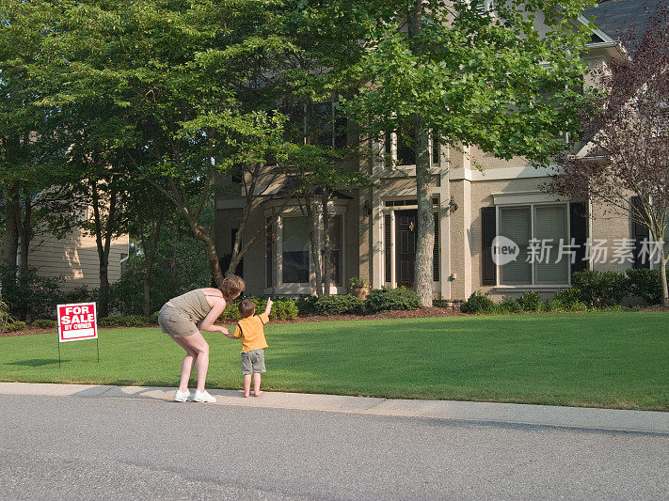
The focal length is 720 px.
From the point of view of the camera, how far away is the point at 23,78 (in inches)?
876

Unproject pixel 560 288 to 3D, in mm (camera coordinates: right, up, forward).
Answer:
(6422, -1071, 20661)

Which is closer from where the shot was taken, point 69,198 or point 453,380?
point 453,380

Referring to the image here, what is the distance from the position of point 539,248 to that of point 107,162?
1329 cm

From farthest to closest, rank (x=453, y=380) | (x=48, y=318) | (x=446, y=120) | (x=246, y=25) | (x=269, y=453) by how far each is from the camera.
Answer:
(x=48, y=318) > (x=246, y=25) > (x=446, y=120) > (x=453, y=380) > (x=269, y=453)

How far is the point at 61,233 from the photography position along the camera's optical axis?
90.3 feet

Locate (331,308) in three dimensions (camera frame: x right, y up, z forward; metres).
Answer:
(-0.08, -1.59, 19.72)

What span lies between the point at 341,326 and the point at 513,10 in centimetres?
936

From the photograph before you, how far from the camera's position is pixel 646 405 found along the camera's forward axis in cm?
749

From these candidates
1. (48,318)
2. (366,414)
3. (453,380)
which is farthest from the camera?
(48,318)

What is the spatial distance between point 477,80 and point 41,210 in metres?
16.7

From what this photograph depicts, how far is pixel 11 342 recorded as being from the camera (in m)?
17.6

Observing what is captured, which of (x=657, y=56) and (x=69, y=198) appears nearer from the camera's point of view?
(x=657, y=56)

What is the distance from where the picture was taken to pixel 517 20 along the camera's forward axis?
18.7 m

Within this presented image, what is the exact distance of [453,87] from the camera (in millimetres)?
16621

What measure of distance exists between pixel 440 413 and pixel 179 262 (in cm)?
3051

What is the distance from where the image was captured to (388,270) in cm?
2223

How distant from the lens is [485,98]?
1662cm

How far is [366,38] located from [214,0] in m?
4.04

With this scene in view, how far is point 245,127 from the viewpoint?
17.6 m

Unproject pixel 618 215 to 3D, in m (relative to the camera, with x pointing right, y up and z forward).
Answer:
(7.82, 0.96, 20.03)

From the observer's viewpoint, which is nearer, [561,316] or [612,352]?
[612,352]

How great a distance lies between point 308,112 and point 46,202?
10954mm
